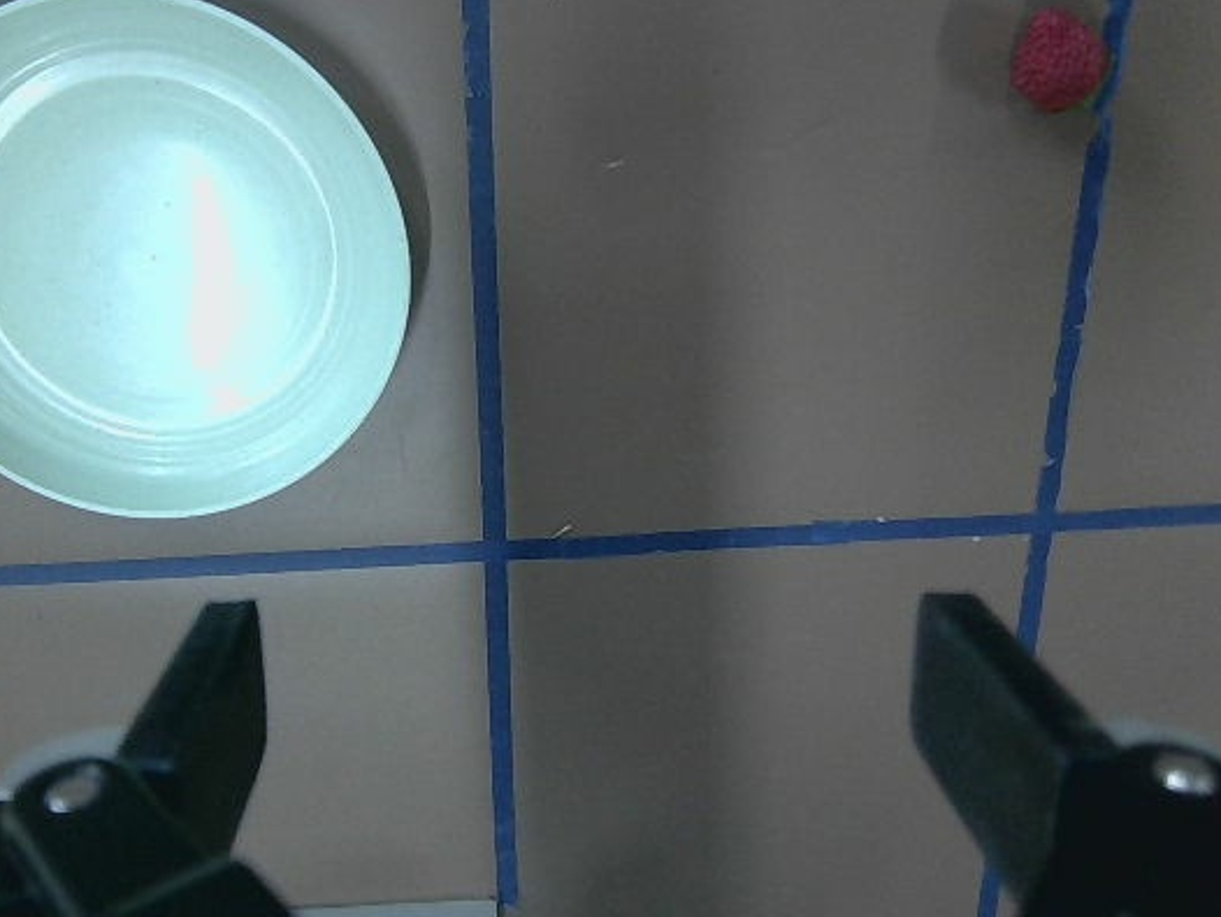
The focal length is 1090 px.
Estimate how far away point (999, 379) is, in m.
0.45
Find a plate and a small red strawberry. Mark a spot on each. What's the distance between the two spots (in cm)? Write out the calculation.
Plate: pixel (131, 233), depth ≈ 41.3 cm
Small red strawberry: pixel (1059, 68), depth ≈ 38.5 cm
Difference across the image ≈ 34.4 cm
Depth difference = 41.3 - 38.5 = 2.8 cm
Straight-line distance = √(difference across the image² + depth difference²) = √(34.4² + 2.8²) = 34.5 cm
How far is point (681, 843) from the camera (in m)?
0.52
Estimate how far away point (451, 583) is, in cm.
47.4
